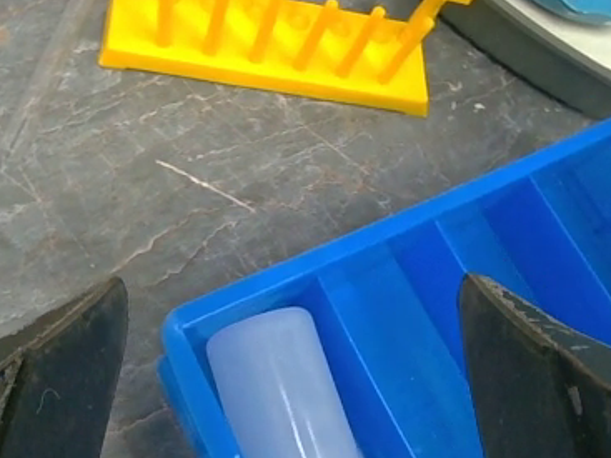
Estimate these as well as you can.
As viewed by the camera, the yellow rack at (177,25) sits, relative to the gripper fingers, on the left.
Horizontal move in the image needed to bring the bottle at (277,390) to the yellow rack at (177,25): left.
Vertical direction of the yellow rack at (177,25) from the bottle in the frame: up
